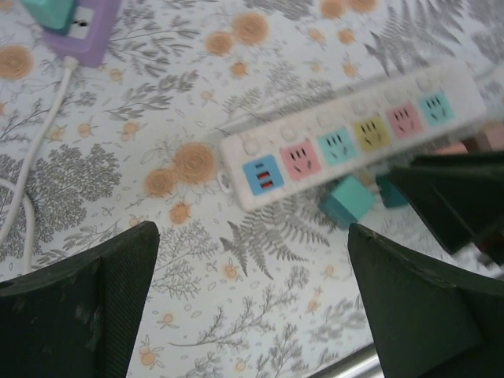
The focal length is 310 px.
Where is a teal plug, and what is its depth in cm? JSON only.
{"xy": [349, 201], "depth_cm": 32.1}
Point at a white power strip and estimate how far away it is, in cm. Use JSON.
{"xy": [300, 151], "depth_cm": 31.8}
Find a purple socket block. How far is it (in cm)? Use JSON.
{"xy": [88, 50], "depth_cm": 30.9}
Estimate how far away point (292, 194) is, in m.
0.31
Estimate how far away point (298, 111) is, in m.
0.35
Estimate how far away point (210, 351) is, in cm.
31.5
